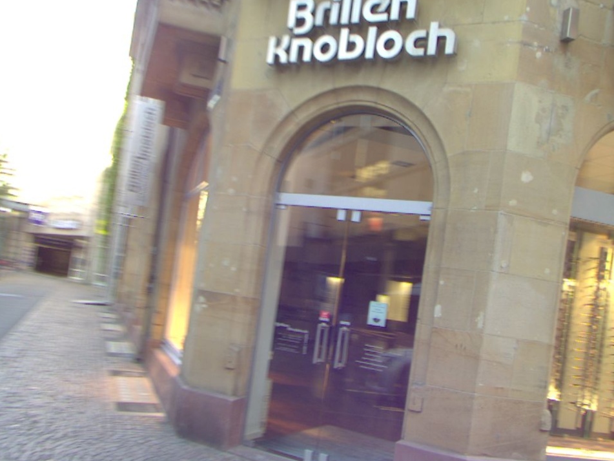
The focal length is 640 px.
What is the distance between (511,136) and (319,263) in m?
18.3

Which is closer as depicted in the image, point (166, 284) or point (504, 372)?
point (504, 372)

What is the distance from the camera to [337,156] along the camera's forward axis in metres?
7.79

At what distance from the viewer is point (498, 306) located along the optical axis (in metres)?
4.79

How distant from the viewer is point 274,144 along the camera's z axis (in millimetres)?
5812

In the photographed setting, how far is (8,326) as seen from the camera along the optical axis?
40.1 ft

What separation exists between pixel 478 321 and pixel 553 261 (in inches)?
29.5

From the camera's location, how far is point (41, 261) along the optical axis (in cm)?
6532

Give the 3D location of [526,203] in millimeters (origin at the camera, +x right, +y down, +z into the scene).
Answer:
(1645, -182, 4915)

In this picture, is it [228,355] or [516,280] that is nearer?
[516,280]

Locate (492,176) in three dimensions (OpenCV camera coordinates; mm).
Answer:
(1378, -379, 4893)

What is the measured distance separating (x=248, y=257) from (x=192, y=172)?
13.3 feet

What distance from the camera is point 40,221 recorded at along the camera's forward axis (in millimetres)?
50350

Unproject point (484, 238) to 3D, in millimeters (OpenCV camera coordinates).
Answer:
(1321, 66, 4857)

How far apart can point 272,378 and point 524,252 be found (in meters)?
2.86

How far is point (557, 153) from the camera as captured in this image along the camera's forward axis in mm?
4999

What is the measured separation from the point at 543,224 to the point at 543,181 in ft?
1.02

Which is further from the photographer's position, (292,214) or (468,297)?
(292,214)

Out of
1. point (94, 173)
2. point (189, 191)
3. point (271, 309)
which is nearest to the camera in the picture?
point (271, 309)

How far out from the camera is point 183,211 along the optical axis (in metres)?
9.60

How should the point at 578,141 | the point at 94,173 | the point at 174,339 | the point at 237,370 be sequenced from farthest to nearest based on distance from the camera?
the point at 94,173 > the point at 174,339 > the point at 237,370 > the point at 578,141

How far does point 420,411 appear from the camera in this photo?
9.20 metres

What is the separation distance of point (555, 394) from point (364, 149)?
3190 mm
